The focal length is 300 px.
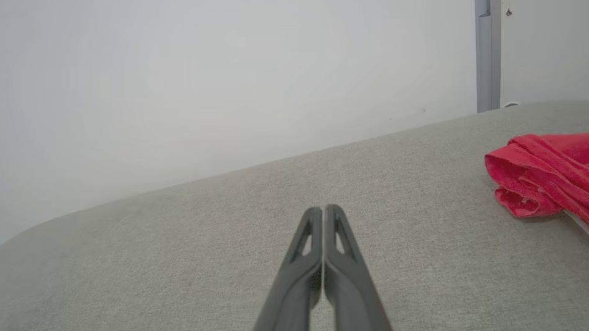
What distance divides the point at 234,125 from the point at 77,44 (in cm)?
31.9

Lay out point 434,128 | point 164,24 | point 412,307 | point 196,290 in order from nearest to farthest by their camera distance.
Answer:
point 412,307 < point 196,290 < point 434,128 < point 164,24

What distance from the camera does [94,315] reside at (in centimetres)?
31.2

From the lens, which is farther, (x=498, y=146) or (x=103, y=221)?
(x=103, y=221)

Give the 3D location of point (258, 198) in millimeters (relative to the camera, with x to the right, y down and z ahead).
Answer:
(-43, 41, 380)

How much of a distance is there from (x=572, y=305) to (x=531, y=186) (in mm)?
91

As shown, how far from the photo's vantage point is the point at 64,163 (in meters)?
0.717

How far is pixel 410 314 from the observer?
7.93 inches

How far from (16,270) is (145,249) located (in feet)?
0.893

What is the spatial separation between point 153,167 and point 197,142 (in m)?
0.126

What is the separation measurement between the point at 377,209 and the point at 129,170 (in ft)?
2.028

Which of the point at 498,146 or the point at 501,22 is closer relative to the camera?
the point at 498,146

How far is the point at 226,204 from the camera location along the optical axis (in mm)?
392

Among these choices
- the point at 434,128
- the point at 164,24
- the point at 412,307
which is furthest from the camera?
the point at 164,24

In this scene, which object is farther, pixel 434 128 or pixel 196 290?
pixel 434 128

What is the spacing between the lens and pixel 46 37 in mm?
573

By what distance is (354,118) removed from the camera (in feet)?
1.988

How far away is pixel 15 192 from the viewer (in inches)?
30.13

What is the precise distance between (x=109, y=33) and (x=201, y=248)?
0.464m

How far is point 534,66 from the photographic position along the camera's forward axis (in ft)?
1.703

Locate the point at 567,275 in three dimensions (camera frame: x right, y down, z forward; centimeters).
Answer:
(18.1, 7.3, 18.3)

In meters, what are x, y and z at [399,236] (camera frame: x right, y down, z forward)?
(0.091, 0.062, 0.255)

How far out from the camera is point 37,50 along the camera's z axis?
0.586 meters
